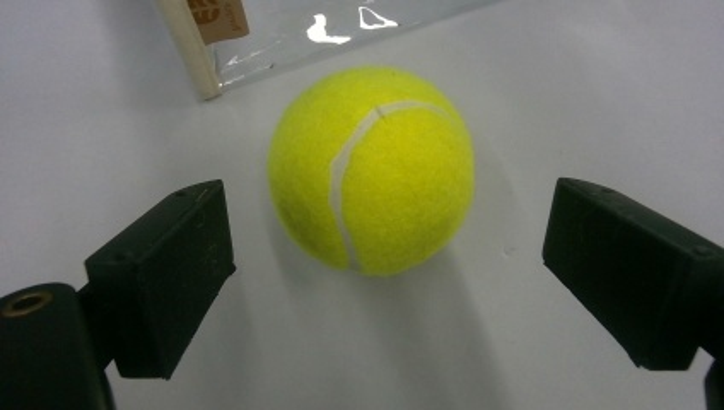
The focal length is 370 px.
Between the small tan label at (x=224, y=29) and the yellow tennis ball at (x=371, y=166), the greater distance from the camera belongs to the small tan label.
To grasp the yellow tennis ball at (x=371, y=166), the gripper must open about 60 millimetres.
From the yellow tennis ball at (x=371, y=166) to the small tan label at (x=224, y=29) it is 90 millimetres.
